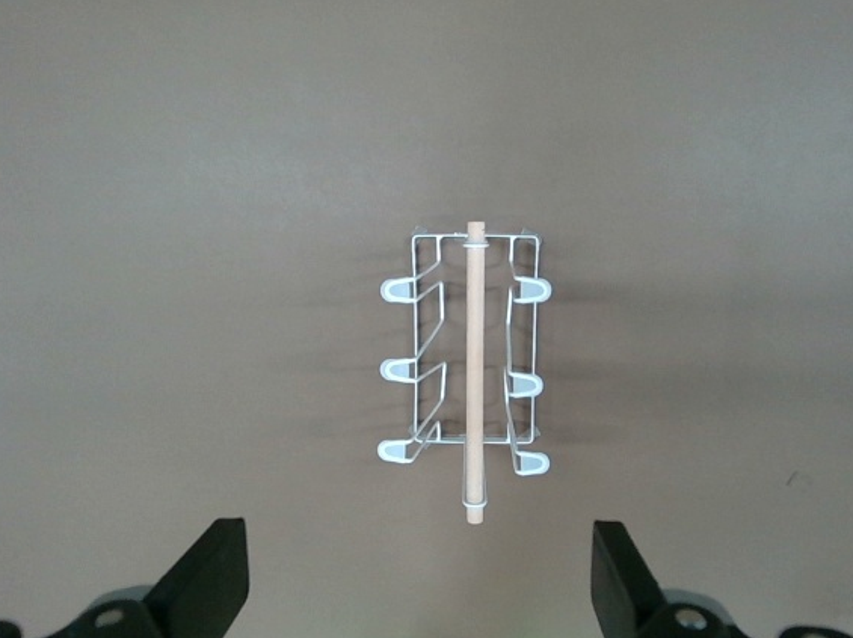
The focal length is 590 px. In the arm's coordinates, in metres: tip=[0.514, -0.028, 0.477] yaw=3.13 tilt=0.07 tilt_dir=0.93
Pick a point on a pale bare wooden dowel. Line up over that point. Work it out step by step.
Pale bare wooden dowel: at (476, 226)
Going straight down, the gripper lands at: (465, 328)
Offset right in the picture ≈ 0.015 m
Offset up in the picture ≈ 0.102 m
Picture right, in the arm's axes = (cos(yaw), sin(yaw)) = (cos(3.13), sin(3.13)) = (-1.000, 0.012)
Picture up, in the arm's axes = (-sin(yaw), cos(yaw)) = (-0.012, -1.000)
Move = offset right × picture right + offset up × picture up = 0.015 × (-1.000, 0.012) + 0.102 × (-0.012, -1.000) = (-0.016, -0.102) m
Target = tip + move = (0.514, -0.028) + (-0.016, -0.102) = (0.498, -0.130) m
Length of the move = √((-0.016)² + (-0.102)²) = 0.103 m
Lined up to begin with (within 0.02 m)? 0.103 ≥ 0.02, so no
